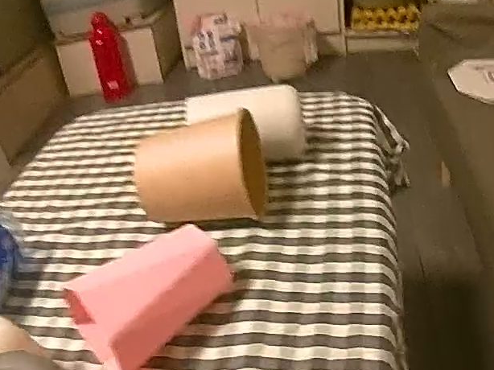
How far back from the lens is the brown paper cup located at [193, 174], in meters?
0.347 meters
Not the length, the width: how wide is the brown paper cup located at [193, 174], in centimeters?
7.3 centimeters
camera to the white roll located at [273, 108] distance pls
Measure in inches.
16.4 inches
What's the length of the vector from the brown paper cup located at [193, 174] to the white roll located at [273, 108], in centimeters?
11.0 centimeters
